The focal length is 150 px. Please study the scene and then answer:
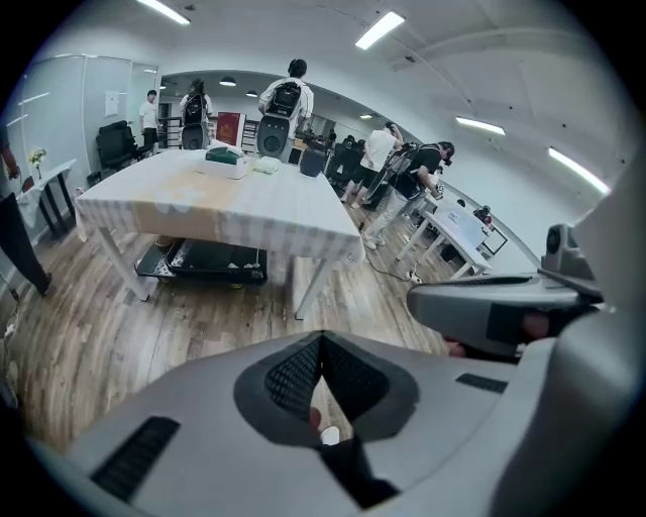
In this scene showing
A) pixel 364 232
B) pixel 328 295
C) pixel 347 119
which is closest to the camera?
pixel 328 295

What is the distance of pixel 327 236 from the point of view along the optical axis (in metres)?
0.506

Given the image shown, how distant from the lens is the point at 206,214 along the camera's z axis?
1.231 ft

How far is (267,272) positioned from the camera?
3.932 ft

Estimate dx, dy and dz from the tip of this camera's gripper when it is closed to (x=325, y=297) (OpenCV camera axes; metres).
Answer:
(0.015, 0.269, 1.110)

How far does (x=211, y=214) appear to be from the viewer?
0.379 metres

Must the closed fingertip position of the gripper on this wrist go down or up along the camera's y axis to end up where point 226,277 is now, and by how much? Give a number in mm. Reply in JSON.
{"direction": "down", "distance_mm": 65}

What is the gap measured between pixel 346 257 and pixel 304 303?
0.434 m

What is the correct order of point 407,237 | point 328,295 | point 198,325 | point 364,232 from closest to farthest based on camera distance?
point 198,325
point 328,295
point 364,232
point 407,237

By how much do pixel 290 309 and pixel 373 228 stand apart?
1515 millimetres

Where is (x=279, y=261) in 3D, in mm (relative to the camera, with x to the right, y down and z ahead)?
(-388, 27, 1327)

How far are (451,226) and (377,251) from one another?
0.993m

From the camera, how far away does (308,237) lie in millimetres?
497

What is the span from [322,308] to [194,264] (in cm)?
94.3

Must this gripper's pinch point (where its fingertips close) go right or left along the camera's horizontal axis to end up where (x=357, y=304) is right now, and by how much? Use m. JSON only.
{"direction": "right", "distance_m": 0.298}

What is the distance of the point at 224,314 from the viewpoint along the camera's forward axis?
84.1cm

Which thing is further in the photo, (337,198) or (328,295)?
(328,295)

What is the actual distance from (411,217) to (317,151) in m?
4.307

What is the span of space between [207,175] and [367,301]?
144.1cm

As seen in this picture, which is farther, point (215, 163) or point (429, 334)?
point (429, 334)

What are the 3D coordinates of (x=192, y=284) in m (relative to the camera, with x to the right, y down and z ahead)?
(-0.921, 0.186, 0.878)

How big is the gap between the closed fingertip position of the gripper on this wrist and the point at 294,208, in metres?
0.479

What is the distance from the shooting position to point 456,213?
54.09 inches

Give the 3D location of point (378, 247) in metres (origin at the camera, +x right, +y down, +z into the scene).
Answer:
(0.804, -0.148, 2.141)

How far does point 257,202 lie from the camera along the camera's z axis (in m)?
0.470

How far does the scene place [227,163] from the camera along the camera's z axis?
51.6 centimetres

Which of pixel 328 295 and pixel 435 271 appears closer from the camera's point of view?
pixel 328 295
